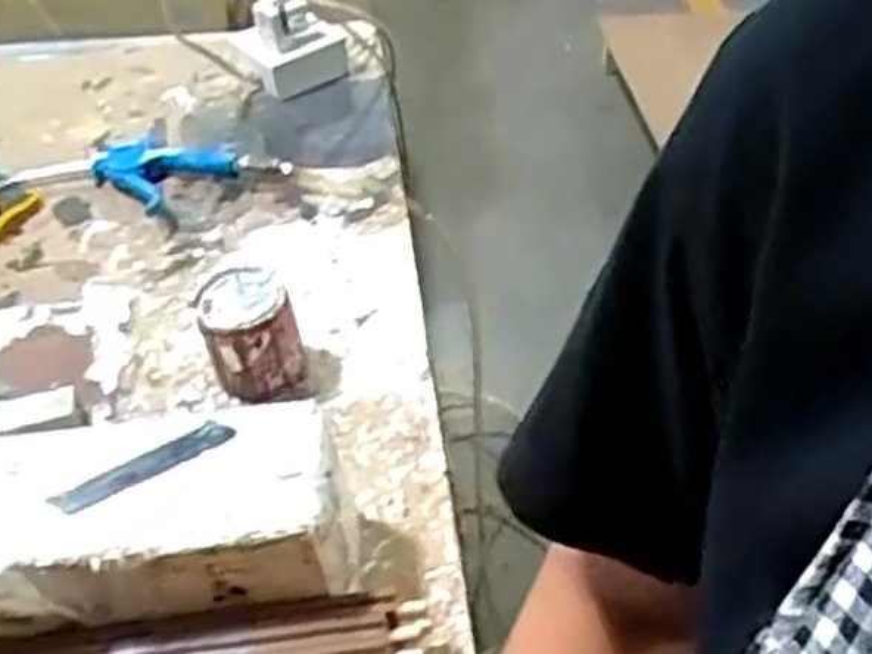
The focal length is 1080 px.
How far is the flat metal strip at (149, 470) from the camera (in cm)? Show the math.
Edges: (57, 508), (229, 425)
Real size ≈ 10.4 cm
Apparent size = √((229 - 57)² + (508 - 425)²) = 191 px
Depth = focal length × real size / apparent size = 1080 × 10.4 / 191 = 58.8 cm
